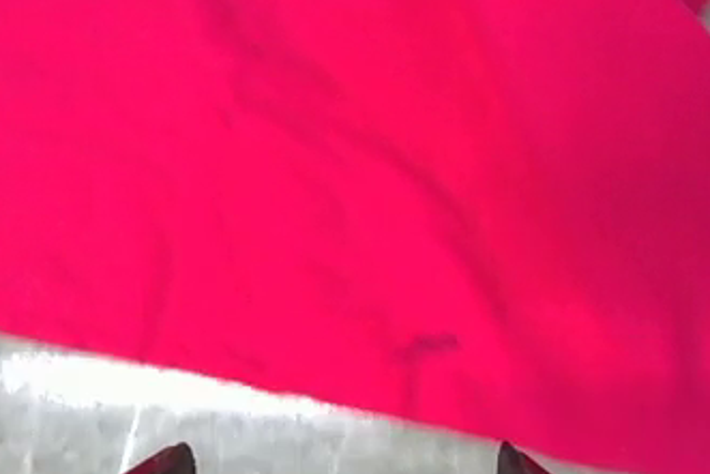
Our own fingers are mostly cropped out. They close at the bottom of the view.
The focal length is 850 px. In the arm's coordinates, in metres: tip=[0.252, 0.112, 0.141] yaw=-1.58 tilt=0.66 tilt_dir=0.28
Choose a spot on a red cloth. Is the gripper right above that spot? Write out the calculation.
Red cloth: at (389, 134)
Where the gripper would land: (445, 327)
Offset right in the picture ≈ -0.019 m
Offset up in the picture ≈ 0.061 m
Picture right, in the arm's axes = (cos(yaw), sin(yaw)) = (cos(-1.58), sin(-1.58)) = (-0.009, -1.000)
Picture up, in the arm's axes = (-sin(yaw), cos(yaw)) = (1.000, -0.009)
Move = offset right · picture right + offset up · picture up = -0.019 · (-0.009, -1.000) + 0.061 · (1.000, -0.009) = (0.061, 0.018) m
Target = tip + move = (0.252, 0.112) + (0.061, 0.018) = (0.313, 0.130) m
Distance to move = √(0.061² + 0.018²) = 0.064 m
Lined up (within 0.02 m)? 0.064 ≥ 0.02, so no
